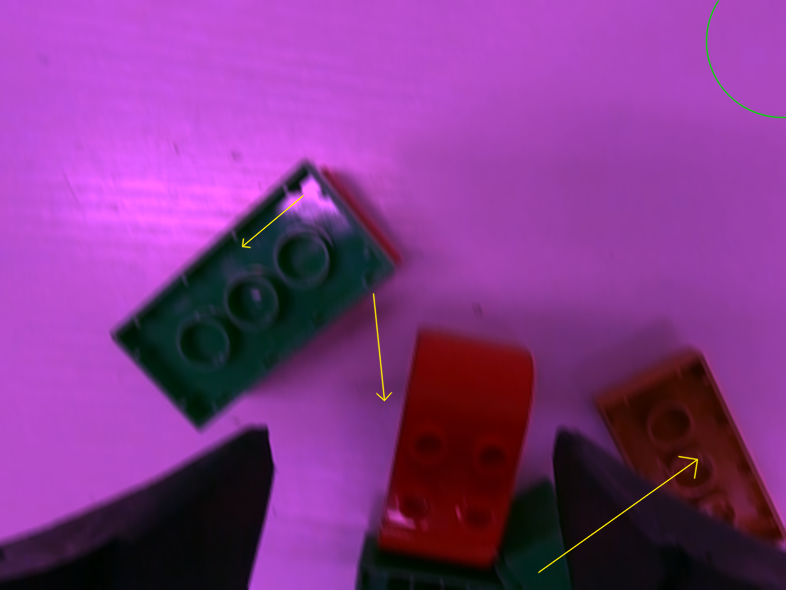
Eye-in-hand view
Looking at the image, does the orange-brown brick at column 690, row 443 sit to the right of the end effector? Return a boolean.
True
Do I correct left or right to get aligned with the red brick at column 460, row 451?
Right.
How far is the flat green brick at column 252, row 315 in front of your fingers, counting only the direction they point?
1 inch.
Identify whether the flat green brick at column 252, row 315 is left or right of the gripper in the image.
Left.
